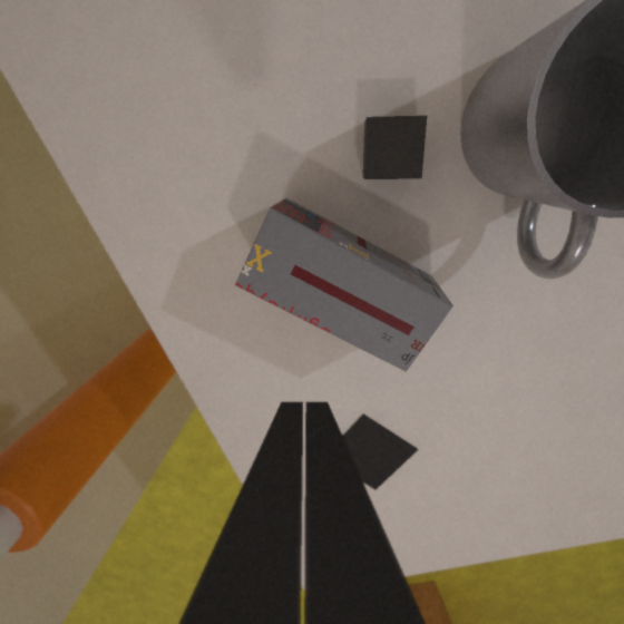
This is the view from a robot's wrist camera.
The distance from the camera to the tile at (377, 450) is 0.322 metres.
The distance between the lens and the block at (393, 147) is 0.209 metres.
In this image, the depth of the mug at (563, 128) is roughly 0.223 metres.
